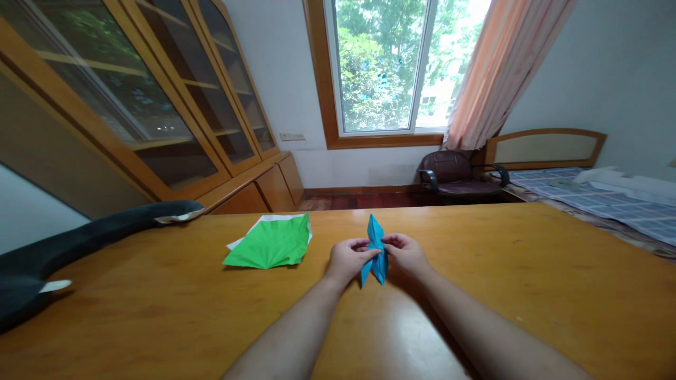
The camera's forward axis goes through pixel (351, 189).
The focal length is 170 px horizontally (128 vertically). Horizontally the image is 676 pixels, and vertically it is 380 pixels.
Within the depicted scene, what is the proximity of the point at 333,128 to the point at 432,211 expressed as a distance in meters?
1.377

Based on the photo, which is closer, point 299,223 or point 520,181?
point 299,223

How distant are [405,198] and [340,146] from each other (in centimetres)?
103.3

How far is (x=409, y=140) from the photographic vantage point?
1652 millimetres

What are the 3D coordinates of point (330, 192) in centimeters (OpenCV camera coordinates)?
(-25.5, 4.9, 202.0)

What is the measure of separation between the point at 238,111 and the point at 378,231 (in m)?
1.346

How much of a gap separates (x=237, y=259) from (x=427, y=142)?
1.895 metres

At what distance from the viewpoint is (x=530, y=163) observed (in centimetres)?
170.8

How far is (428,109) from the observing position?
25.141 ft

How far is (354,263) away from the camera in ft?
1.076

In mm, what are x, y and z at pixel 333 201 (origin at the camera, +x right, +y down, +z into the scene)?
(-204, 173, 1886)

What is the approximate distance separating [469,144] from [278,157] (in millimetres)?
1810

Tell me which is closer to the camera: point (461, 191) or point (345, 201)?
point (461, 191)

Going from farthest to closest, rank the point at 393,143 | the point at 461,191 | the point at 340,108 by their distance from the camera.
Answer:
the point at 393,143, the point at 340,108, the point at 461,191

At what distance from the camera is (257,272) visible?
0.396m

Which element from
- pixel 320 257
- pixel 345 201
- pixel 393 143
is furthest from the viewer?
pixel 345 201

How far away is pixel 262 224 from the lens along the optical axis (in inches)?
22.11

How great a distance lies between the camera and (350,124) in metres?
5.065

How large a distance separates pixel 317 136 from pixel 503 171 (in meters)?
1.675

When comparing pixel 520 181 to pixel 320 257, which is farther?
pixel 520 181

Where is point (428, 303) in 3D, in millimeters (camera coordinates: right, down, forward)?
(140, 275, 299)

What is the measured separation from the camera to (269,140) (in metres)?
1.628

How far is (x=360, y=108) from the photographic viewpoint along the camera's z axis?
15.354ft
